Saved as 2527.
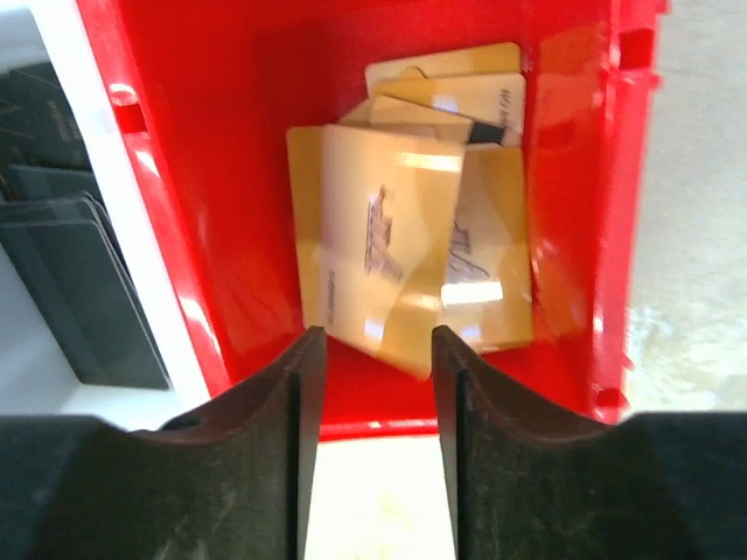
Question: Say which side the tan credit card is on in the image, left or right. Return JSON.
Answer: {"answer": "right"}

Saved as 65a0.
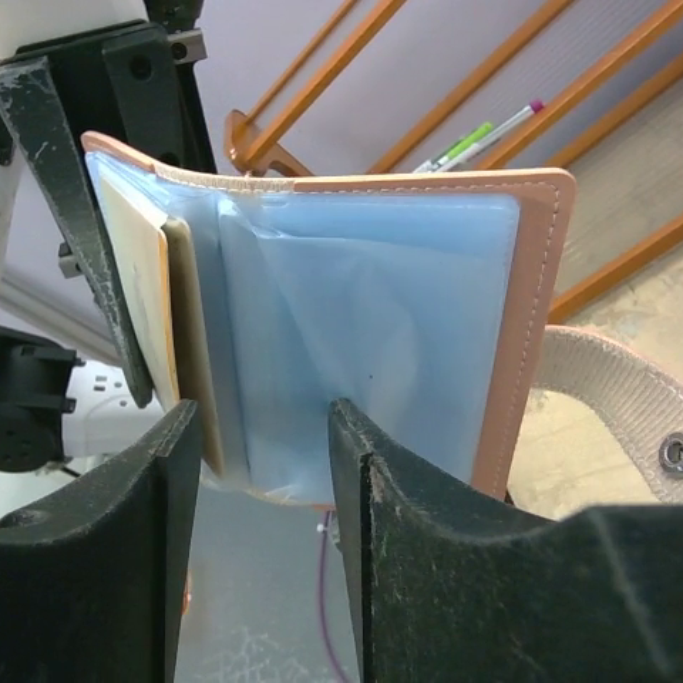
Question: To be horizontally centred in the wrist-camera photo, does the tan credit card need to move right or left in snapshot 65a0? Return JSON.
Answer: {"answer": "right"}

